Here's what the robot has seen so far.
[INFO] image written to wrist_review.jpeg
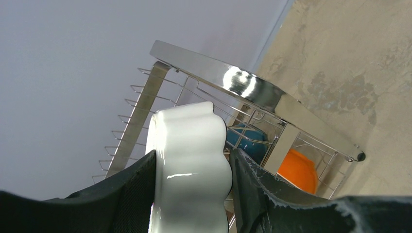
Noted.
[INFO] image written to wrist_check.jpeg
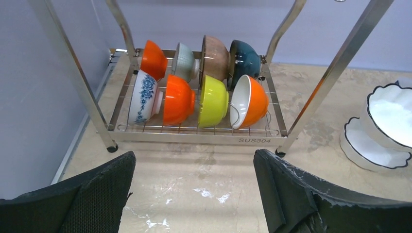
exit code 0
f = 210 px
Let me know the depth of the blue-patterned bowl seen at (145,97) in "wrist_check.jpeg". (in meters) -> 0.396 m
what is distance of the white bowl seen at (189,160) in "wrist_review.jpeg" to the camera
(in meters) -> 0.135 m
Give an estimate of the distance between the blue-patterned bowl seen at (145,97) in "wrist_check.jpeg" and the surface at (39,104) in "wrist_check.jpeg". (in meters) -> 0.213 m
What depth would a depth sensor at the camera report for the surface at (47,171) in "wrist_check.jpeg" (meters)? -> 0.428 m
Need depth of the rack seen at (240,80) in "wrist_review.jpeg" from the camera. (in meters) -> 0.160 m
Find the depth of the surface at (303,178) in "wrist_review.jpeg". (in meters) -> 0.373 m
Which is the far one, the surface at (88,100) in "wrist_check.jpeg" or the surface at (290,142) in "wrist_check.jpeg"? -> the surface at (290,142) in "wrist_check.jpeg"
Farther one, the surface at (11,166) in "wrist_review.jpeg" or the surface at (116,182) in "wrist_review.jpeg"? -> the surface at (11,166) in "wrist_review.jpeg"
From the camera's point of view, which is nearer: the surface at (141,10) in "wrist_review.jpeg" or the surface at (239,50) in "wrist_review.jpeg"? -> the surface at (141,10) in "wrist_review.jpeg"
